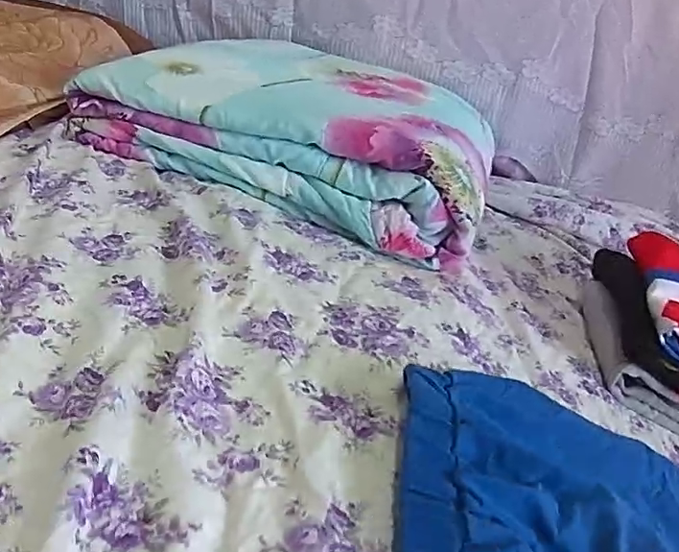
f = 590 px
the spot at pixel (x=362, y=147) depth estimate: 55 centimetres.
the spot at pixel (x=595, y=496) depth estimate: 31 centimetres.
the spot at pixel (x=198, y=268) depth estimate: 41 centimetres.
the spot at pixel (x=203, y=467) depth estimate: 26 centimetres.
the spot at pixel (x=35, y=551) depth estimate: 18 centimetres.
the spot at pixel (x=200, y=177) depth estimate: 58 centimetres.
